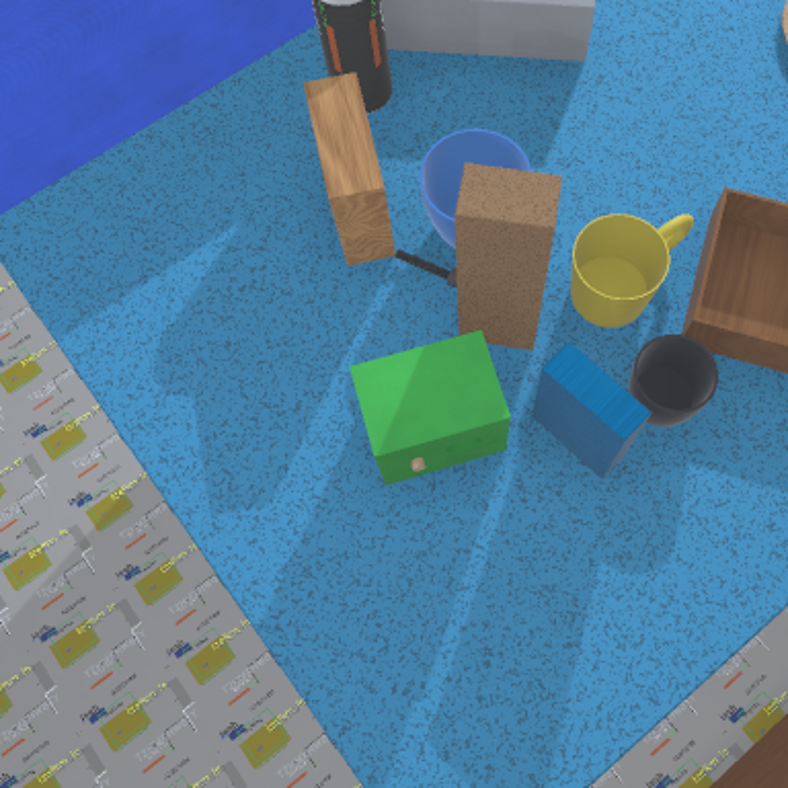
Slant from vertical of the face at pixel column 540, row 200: 90°
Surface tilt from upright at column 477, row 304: 0°
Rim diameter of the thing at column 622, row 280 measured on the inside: 2.7 in
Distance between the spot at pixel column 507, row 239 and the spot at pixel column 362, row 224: 6.7 in
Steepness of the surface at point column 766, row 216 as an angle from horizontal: 90°
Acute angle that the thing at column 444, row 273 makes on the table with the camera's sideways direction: 27°
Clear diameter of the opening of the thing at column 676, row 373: 2.2 in
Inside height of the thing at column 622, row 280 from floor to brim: 2.2 in
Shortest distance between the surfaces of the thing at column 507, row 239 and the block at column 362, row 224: 2.8 in
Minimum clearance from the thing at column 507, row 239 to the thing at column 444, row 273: 0.5 in
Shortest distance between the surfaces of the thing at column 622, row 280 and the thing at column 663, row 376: 1.2 in
